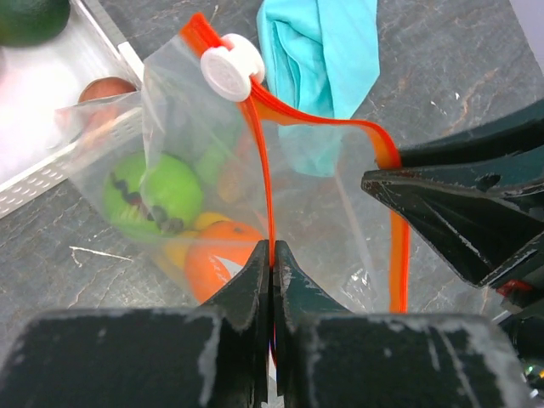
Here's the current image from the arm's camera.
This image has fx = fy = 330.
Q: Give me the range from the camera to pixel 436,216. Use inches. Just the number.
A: 6.4
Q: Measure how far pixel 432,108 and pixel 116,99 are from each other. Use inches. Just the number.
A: 16.8
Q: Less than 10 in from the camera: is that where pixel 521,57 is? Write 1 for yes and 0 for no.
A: 0
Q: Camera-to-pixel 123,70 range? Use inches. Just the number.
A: 13.8
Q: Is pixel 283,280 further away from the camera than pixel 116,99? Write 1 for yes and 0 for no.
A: 0
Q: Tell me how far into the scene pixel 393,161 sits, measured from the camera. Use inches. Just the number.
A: 7.1
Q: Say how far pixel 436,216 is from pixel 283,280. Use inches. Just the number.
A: 4.0
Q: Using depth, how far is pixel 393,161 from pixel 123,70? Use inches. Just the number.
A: 12.1
